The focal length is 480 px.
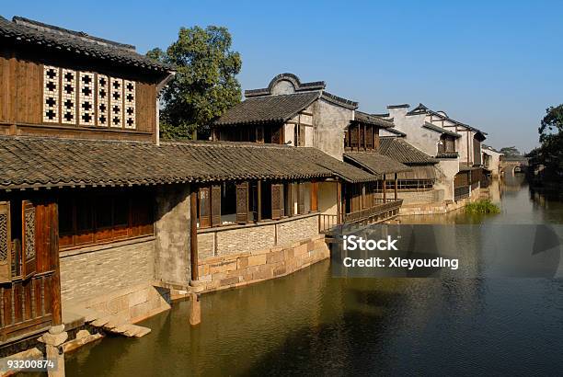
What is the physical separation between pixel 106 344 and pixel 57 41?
8159mm

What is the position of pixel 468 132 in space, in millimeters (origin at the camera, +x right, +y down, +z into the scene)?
(19730, -5866, 50531)

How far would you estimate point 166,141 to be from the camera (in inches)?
655

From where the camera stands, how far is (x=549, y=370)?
37.7 ft

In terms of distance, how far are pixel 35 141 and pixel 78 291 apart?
407 centimetres

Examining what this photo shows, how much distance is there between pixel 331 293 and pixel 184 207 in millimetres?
6903

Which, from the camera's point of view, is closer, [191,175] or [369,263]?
[191,175]

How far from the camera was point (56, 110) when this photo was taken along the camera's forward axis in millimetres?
13133

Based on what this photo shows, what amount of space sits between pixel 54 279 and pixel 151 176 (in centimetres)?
378

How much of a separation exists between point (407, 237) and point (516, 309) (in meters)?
13.1

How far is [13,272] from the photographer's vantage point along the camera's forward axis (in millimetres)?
9914

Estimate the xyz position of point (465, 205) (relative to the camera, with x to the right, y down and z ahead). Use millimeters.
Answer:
(16819, 1552, 43719)

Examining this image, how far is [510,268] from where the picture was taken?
21.6 meters

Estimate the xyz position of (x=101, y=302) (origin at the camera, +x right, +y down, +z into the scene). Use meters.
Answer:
(-4.95, 3.15, 13.19)

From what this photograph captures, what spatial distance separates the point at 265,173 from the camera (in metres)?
18.2

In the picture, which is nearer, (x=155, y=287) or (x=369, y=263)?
(x=155, y=287)

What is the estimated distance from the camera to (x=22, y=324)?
9.82 m

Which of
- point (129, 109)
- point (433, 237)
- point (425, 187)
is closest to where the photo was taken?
point (129, 109)

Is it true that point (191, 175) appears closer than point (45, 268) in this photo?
No

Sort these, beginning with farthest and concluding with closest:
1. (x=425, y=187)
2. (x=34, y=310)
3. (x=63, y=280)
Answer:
(x=425, y=187)
(x=63, y=280)
(x=34, y=310)

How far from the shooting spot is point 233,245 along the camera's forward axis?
17.8 m

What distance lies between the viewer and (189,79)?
32812 mm

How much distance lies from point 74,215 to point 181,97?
71.5 ft
